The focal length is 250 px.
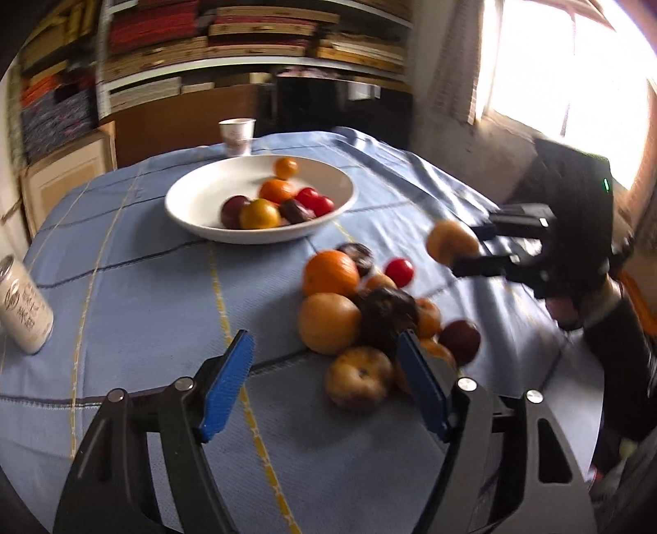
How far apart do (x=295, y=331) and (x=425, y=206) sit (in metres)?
0.310

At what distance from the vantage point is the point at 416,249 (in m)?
0.297

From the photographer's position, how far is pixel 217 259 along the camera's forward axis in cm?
24.7

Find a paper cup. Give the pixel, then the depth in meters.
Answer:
(237,136), 0.454 meters

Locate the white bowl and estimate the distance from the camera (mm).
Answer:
[185, 206], 290 mm

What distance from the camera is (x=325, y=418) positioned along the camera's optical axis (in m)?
0.143

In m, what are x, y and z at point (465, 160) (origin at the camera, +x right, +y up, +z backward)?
(0.902, 0.705, -1.325)

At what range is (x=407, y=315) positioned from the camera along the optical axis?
0.161 metres

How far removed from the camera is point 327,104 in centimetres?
118.9

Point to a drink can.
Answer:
[23,304]

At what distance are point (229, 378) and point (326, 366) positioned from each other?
107 millimetres

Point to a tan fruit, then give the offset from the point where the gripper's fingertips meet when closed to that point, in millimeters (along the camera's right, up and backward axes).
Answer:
[359,382], offset (21, -32, -9)

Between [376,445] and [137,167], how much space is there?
68.5cm

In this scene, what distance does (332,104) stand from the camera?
1.197 m

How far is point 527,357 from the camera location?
0.587ft

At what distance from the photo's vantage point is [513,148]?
1.017m

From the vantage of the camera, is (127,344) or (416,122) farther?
(416,122)

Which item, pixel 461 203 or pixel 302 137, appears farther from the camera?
pixel 302 137

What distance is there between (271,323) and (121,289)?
0.554 ft

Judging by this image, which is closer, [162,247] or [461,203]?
[162,247]

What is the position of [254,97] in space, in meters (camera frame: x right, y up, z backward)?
(-0.371, 0.913, -1.063)
